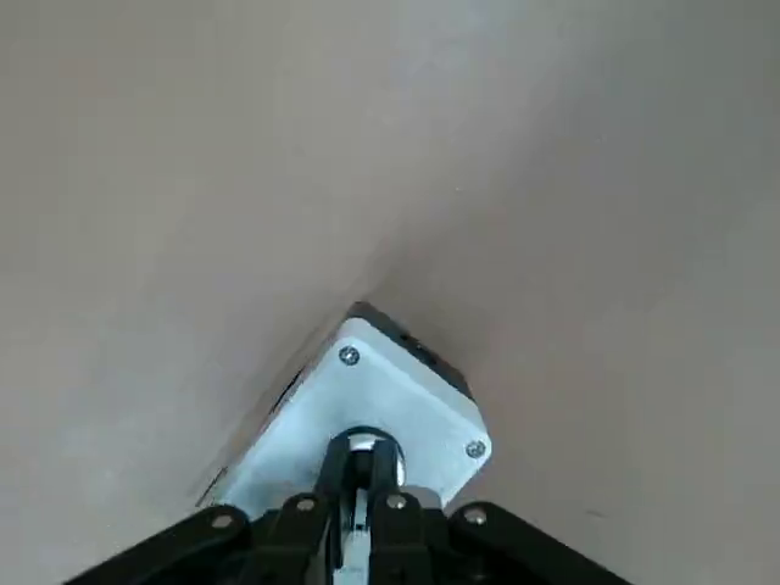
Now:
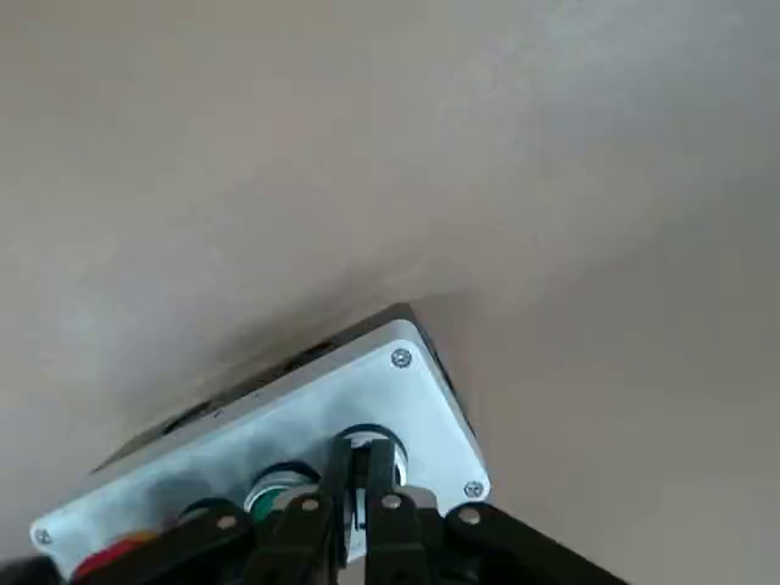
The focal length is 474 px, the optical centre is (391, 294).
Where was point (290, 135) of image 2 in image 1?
[192, 196]
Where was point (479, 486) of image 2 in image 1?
[480, 445]
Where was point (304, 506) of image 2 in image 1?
on the gripper
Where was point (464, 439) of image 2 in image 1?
[448, 405]
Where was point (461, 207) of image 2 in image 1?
[374, 190]
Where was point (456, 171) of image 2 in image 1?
[354, 159]
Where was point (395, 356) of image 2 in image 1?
[344, 356]
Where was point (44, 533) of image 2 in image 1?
out of view
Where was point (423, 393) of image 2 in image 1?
[388, 379]
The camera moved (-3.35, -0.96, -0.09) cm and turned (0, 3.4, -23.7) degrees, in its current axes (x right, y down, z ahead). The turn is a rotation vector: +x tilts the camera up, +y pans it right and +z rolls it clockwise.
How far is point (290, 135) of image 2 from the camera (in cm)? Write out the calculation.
Match in image 1: (192, 196)
Lens distortion: small
Without the rotation = (192, 196) rotated by (0, -3.4, 23.7) degrees = (217, 114)
Shift in x = 217 - 290 = -73 px
Pixels from centre = 217 - 391 = -174 px
Depth = (focal length * move right - pixels from centre * move ahead) / shift = (474 * (-3.35) - (-174) * (-0.09)) / (-73) = (-1587.9 - 15.66) / (-73) = -1603.56 / (-73) = 22.0 cm
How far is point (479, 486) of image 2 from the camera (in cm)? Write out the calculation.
Match in image 1: (480, 445)
Lens distortion: small
Without the rotation = (480, 445) rotated by (0, -3.4, 23.7) degrees = (384, 461)
Shift in x = 384 - 479 = -95 px
Pixels from centre = 384 - 391 = -7 px
Depth = (focal length * move right - pixels from centre * move ahead) / shift = (474 * (-3.35) - (-7) * (-0.09)) / (-95) = (-1587.9 - 0.63) / (-95) = -1588.53 / (-95) = 16.7 cm
